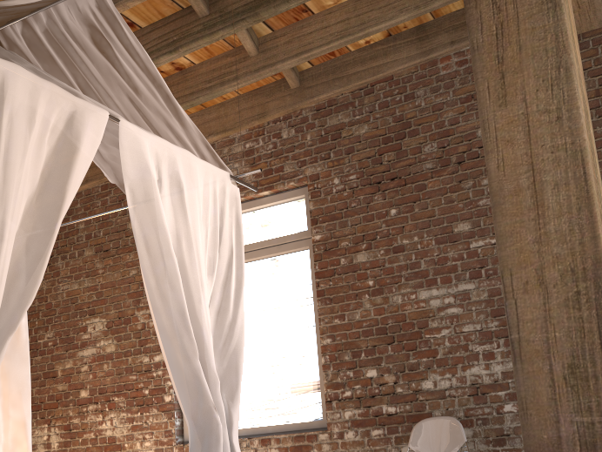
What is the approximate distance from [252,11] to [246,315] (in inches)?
88.5

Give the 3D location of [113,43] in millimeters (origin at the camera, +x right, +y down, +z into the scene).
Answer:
(-810, -782, 3383)

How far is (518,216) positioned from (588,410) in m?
0.57

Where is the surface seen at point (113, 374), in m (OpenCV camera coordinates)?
(-1.52, 1.20, 6.16)

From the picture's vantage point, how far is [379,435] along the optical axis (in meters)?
4.98

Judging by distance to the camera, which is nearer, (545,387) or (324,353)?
(545,387)

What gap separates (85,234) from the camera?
6.64 meters

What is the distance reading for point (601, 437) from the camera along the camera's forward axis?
6.45 ft

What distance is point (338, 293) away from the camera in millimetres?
5356

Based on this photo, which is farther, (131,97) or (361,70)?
(361,70)

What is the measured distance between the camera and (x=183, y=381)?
10.6ft

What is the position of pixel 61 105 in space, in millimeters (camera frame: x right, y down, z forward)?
(-863, -428, 2806)

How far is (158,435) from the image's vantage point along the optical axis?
582cm

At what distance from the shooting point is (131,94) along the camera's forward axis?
11.7 ft

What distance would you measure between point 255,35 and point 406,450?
9.64 ft

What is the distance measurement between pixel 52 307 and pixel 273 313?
7.14ft

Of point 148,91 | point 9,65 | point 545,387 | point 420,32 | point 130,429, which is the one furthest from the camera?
point 130,429

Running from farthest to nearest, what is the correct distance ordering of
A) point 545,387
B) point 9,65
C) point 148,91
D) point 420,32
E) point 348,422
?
point 420,32
point 348,422
point 148,91
point 9,65
point 545,387

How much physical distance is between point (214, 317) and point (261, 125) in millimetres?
2775

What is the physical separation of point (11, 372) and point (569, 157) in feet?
11.1

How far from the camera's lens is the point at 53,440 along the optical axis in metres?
6.31

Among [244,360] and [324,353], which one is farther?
[244,360]

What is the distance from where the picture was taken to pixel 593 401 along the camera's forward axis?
199cm
